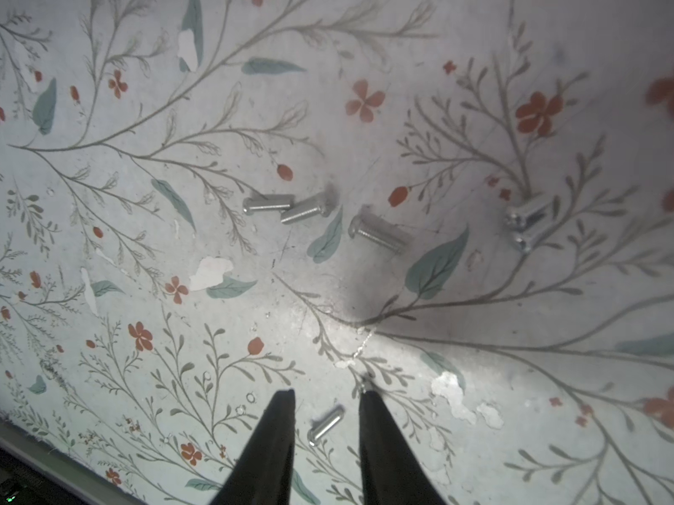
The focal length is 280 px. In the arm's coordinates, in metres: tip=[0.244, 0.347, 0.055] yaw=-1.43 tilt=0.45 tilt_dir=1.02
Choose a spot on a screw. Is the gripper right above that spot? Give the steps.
Screw: pixel (266, 202)
Where the gripper would land: (358, 345)
Gap right in the picture ≈ -0.044 m
Gap up in the picture ≈ 0.062 m
Picture right, in the arm's axes = (cos(yaw), sin(yaw)) = (cos(-1.43), sin(-1.43)) = (0.140, -0.990)
Picture up, in the arm's axes = (-sin(yaw), cos(yaw)) = (0.990, 0.140)
Move = gap right · picture right + gap up · picture up = -0.044 · (0.140, -0.990) + 0.062 · (0.990, 0.140) = (0.055, 0.052) m
Target = tip + move = (0.244, 0.347) + (0.055, 0.052) = (0.299, 0.399) m
Length of the move = √(0.055² + 0.052²) = 0.076 m
Lined up (within 0.02 m)? 0.076 ≥ 0.02, so no
